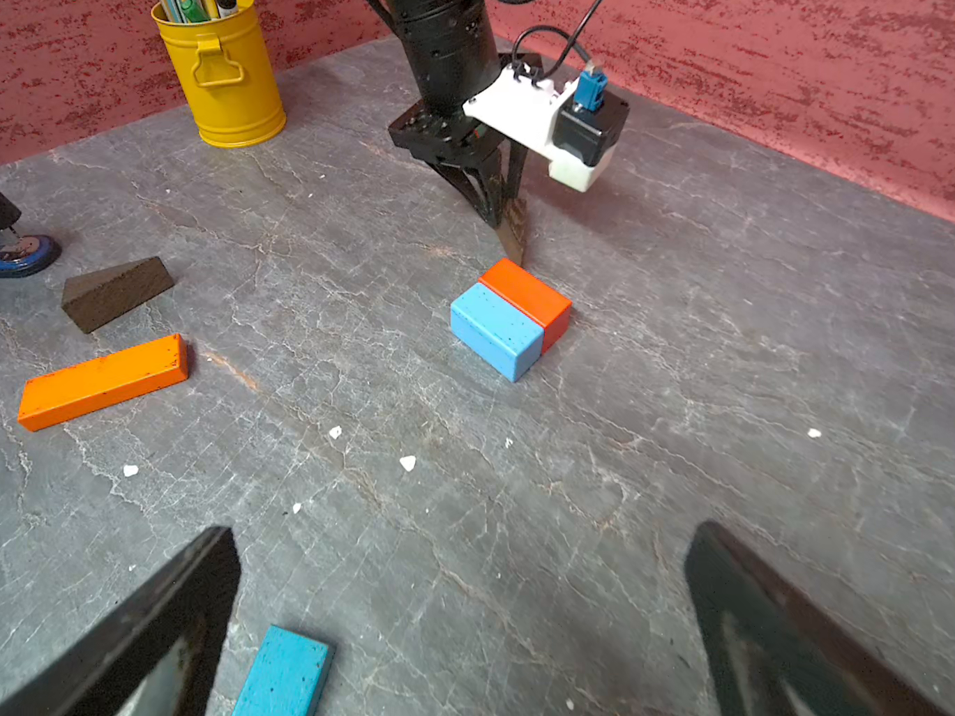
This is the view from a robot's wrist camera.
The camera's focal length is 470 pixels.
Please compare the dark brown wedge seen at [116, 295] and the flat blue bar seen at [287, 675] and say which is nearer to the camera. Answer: the flat blue bar
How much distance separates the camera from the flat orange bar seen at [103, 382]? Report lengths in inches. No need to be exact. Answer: 11 inches
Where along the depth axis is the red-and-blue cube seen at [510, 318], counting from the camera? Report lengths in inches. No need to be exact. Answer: 12 inches
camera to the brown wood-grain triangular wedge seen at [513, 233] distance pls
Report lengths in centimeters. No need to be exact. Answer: 38 centimeters
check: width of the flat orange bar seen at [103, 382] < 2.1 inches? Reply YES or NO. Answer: YES
